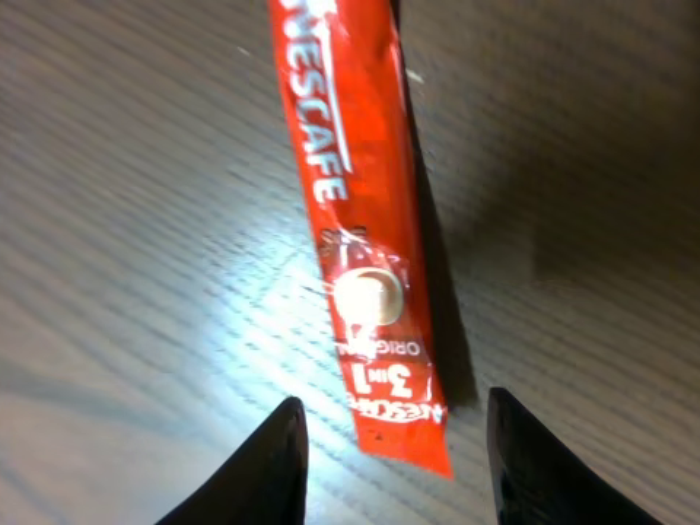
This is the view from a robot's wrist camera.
In this image, is the surface at (538,452) over 3.6 cm away from the camera?
yes
For this image, determine the depth of the surface at (531,139). Use a full sentence.
The range from the camera to the surface at (531,139) is 11.2 cm.
Determine whether the surface at (503,24) or the surface at (309,247) is closer to the camera. Use a full sentence.
In the depth comparison of the surface at (503,24) and the surface at (309,247), the closer one is the surface at (503,24).
the depth at the surface at (560,83)? Use a full sentence.
The distance between the camera and the surface at (560,83) comes out to 10.7 cm.
What's the distance to the surface at (480,369) from the camera position? Use a full sentence.
From where the picture was taken, the surface at (480,369) is about 13.0 cm away.
How far into the scene is the surface at (143,426), counting from the camera? Use a full sentence.
The camera is separated from the surface at (143,426) by 16.3 cm.
Estimate the real-world distance between the surface at (503,24) and the surface at (143,426). Use a full sentence.
The straight-line distance between the surface at (503,24) and the surface at (143,426) is 16.2 cm.
